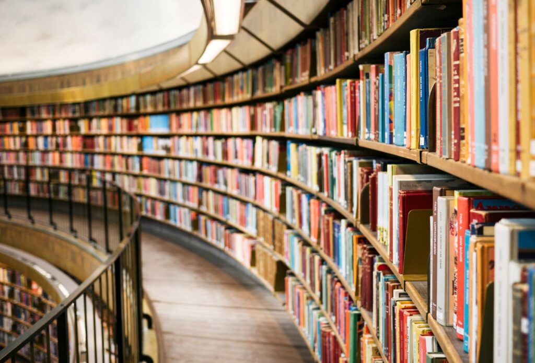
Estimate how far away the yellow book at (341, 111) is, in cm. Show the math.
Edges: (341, 79), (340, 136)
True size: about 28.3 cm
Size in pixels = sqrt((341 - 340)^2 + (136 - 79)^2) = 57 px
Focal length: about 530 px
Depth = focal length * true size / size in pixels = 530 * 28.3 / 57 = 263.1 cm
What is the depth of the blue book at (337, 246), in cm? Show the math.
Edges: (336, 220), (336, 264)
True size: about 23.2 cm
Size in pixels = 264 - 220 = 44 px
Depth = focal length * true size / size in pixels = 530 * 23.2 / 44 = 279.5 cm
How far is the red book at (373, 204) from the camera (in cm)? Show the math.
Edges: (373, 171), (373, 232)
True size: about 23.9 cm
Size in pixels = 232 - 171 = 61 px
Depth = focal length * true size / size in pixels = 530 * 23.9 / 61 = 207.7 cm
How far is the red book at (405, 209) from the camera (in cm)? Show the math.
Edges: (402, 190), (402, 273)
True size: about 24.7 cm
Size in pixels = 273 - 190 = 83 px
Depth = focal length * true size / size in pixels = 530 * 24.7 / 83 = 157.7 cm
